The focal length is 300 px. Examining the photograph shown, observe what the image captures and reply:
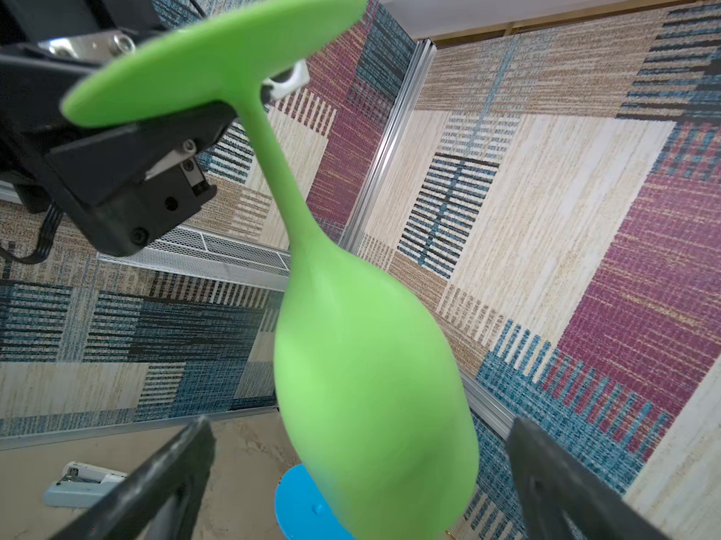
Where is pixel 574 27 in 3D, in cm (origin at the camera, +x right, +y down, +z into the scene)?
(33.8, -35.7, 47.4)

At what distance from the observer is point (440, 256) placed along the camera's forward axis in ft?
1.991

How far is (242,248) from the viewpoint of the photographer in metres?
0.636

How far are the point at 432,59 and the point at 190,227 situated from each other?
635 millimetres

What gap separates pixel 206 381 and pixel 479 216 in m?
0.713

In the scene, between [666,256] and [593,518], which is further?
[666,256]

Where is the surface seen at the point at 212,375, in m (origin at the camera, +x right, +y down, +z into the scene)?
(-0.361, 0.240, 0.747)

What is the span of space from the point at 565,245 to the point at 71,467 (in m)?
0.831

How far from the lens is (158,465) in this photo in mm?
76

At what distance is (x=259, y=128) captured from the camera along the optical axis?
9.1 centimetres

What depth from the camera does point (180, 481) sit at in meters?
0.079

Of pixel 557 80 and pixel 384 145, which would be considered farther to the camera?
pixel 384 145

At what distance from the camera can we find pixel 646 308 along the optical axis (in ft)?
1.223

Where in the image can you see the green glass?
(369,374)

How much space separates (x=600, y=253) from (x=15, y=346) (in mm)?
928

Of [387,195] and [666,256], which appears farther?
[387,195]

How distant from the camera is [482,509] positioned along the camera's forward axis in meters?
0.492

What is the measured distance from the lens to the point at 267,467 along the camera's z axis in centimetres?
66.1
